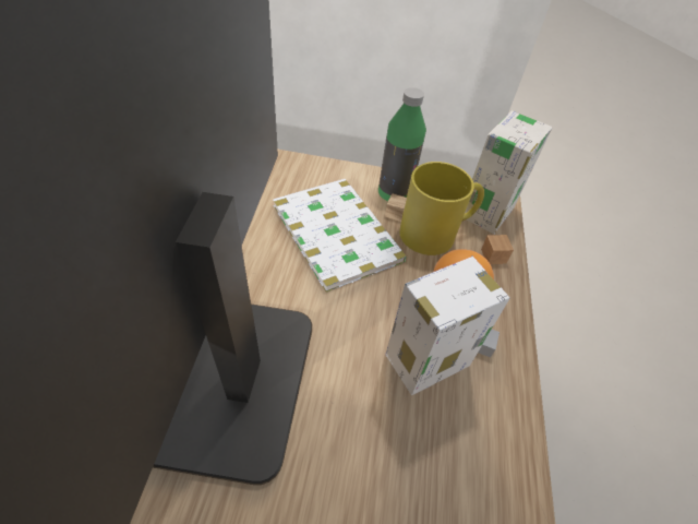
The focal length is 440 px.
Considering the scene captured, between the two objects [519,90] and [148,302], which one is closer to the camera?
[148,302]

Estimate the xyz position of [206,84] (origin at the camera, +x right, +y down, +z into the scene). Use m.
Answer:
(-0.106, -0.132, 0.330)

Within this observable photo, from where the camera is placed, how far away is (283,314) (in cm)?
60.0

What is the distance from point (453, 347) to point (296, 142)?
3.010ft

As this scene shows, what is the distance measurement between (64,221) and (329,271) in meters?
0.462

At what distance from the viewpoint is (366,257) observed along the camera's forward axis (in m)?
0.673

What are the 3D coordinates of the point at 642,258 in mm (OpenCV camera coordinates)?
(1132, -15, 1712)

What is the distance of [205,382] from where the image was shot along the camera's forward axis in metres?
0.531

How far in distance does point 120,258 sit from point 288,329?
1.156 feet

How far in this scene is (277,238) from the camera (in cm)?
70.3

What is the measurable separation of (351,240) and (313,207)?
9.4 centimetres

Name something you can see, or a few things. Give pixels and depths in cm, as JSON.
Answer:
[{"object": "box", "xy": [443, 323], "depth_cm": 43.8}, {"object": "bottle", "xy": [402, 145], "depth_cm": 68.8}, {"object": "monitor", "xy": [135, 254], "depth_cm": 26.5}]

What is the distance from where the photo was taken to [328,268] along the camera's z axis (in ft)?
2.144

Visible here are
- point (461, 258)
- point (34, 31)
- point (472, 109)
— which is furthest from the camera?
point (472, 109)

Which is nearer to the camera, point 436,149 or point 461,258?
point 461,258

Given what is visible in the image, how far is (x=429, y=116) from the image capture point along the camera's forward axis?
3.688 feet

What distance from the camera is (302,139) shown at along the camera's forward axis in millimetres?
1245

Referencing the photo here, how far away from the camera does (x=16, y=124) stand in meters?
0.165
